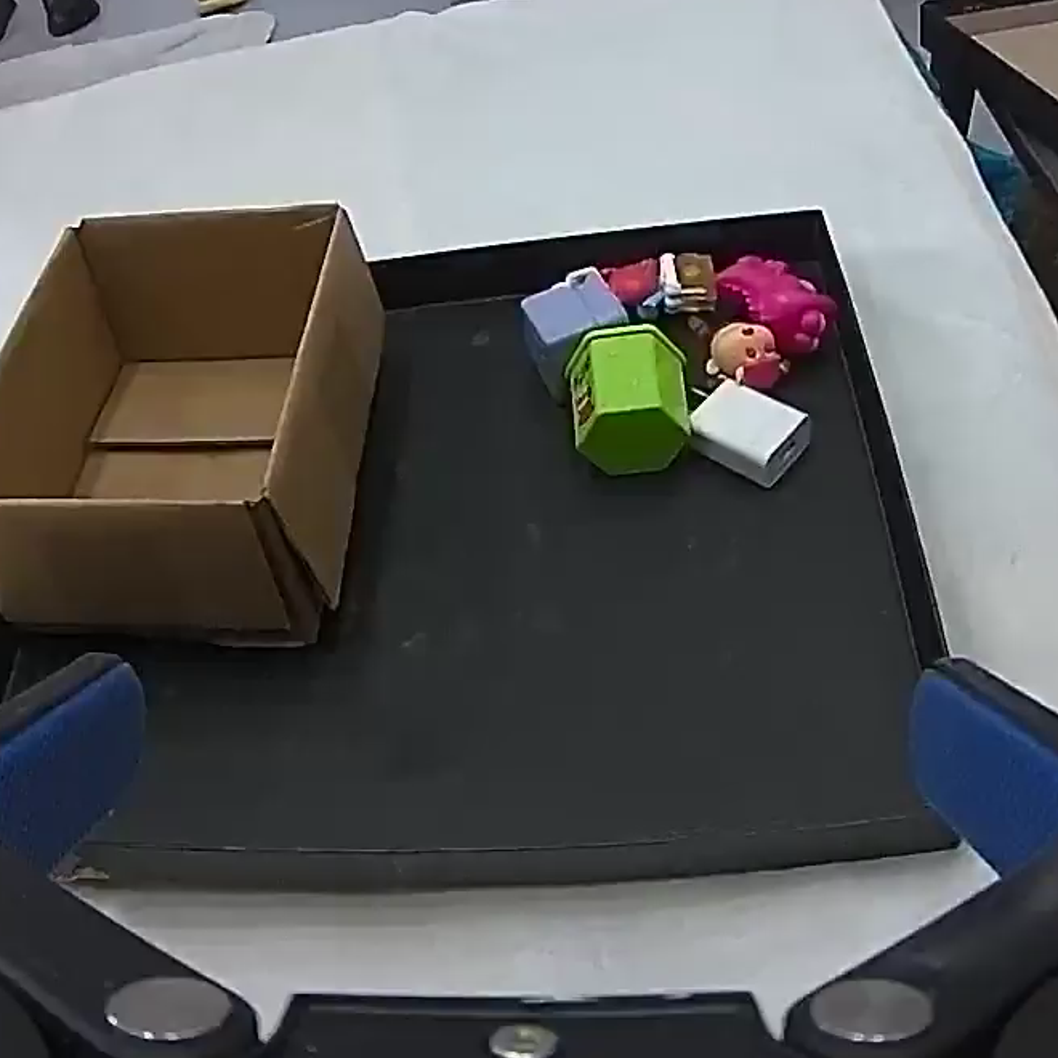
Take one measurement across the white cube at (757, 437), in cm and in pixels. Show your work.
Actual span ≈ 5.3 cm
Opposite edges: (698, 407), (799, 458)
Apparent span = √((799 - 698)² + (458 - 407)²) = 113 px
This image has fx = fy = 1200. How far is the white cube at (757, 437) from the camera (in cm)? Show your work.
Depth = focal length · actual span / apparent span = 1200 · 5.3 / 113 = 56.3 cm
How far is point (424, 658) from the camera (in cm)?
50.6
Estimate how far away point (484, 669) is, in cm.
49.8
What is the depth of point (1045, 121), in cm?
72.8
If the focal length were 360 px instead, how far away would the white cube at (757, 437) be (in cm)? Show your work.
Depth = focal length · actual span / apparent span = 360 · 5.3 / 113 = 16.9 cm
